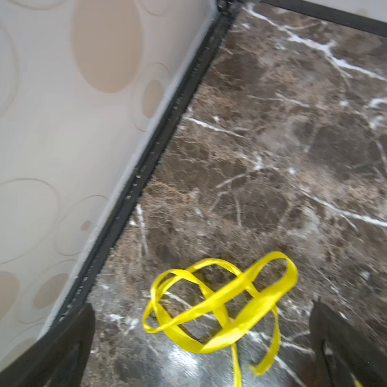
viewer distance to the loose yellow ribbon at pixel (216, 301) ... 26 centimeters
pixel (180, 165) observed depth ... 32 centimeters
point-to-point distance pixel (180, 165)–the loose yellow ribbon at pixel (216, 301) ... 18 centimeters
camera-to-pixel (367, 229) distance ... 25 centimeters
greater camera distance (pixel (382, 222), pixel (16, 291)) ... pixel (16, 291)
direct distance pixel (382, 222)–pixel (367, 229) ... 2 centimeters
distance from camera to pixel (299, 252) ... 26 centimeters
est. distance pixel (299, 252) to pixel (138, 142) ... 29 centimeters
